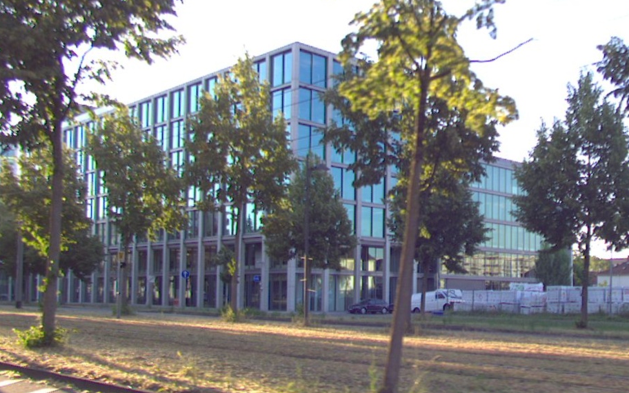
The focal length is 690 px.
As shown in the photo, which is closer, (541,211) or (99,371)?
(99,371)

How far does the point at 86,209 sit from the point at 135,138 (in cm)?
897

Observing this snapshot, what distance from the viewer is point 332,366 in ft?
39.3

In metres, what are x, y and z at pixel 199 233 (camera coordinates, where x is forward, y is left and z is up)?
(77.40, 12.06, -4.01)

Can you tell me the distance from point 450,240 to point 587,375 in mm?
26297

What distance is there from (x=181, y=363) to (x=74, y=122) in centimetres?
606

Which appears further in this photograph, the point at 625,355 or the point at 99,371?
the point at 625,355

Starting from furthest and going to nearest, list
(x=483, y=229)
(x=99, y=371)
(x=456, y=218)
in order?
(x=483, y=229) > (x=456, y=218) > (x=99, y=371)

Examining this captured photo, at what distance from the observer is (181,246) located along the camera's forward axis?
3156 inches

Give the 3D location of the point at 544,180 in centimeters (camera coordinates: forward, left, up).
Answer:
(3112, -1074, 76)

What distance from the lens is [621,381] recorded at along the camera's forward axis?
936cm

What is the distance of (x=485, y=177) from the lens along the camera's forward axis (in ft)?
77.3

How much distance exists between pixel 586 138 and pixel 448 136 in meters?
11.9

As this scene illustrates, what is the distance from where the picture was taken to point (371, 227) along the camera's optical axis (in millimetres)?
71302

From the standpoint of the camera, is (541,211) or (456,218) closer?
(541,211)

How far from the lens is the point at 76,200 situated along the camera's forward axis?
44.2 metres

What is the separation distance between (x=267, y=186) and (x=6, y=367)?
17639mm

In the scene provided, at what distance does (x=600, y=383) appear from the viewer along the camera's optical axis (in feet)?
30.1

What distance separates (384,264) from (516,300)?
25531 mm

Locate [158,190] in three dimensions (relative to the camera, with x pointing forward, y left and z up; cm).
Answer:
(3675, 767, 19)

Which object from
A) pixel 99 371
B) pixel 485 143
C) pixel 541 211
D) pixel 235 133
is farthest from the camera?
pixel 541 211

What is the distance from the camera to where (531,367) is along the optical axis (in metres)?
11.5

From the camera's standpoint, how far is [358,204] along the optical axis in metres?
70.2
